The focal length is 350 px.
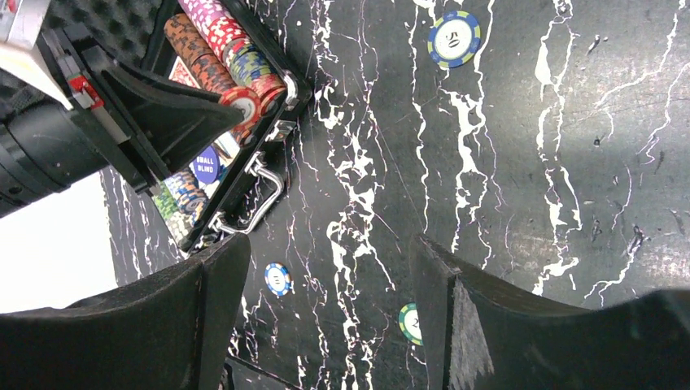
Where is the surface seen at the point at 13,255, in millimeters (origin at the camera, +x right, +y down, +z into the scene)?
(-584, 100, 614)

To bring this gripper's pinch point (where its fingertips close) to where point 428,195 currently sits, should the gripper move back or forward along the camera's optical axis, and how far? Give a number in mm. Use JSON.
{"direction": "forward", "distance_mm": 145}

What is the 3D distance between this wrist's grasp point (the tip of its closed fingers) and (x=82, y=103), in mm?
158

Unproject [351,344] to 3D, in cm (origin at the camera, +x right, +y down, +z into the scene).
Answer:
(0.7, 15.3, 36.8)

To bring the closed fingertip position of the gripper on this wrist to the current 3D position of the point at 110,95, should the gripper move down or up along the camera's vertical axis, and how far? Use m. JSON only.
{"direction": "up", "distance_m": 0.078}

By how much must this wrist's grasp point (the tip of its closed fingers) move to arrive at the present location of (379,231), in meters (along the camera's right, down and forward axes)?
(0.039, 0.013, 0.178)

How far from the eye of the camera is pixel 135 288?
0.279 feet

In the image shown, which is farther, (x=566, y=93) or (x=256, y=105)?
(x=256, y=105)

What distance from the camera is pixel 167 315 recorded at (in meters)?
0.081

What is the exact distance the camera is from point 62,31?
20.7 cm

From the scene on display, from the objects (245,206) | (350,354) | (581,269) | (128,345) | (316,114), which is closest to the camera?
(128,345)

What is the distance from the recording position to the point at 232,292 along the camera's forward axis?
127 mm

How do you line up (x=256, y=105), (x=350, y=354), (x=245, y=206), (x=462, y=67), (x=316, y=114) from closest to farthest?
(x=462, y=67), (x=256, y=105), (x=316, y=114), (x=350, y=354), (x=245, y=206)

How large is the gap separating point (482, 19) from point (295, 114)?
0.603 feet

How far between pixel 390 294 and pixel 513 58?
220 mm

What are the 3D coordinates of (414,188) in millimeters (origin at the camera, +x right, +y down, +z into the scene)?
(59, -8, 301)

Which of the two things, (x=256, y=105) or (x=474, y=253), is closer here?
(x=474, y=253)

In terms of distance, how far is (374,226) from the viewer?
0.330m

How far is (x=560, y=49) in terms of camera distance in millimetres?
226

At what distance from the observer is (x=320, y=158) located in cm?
35.6

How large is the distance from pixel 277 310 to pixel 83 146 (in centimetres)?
28.4

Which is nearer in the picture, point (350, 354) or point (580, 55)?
point (580, 55)

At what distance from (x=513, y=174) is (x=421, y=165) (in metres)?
0.071

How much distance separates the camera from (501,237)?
0.265 meters

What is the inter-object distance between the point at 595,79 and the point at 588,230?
0.097m

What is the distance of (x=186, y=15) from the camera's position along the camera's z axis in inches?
15.41

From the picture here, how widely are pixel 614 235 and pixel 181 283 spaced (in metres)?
0.254
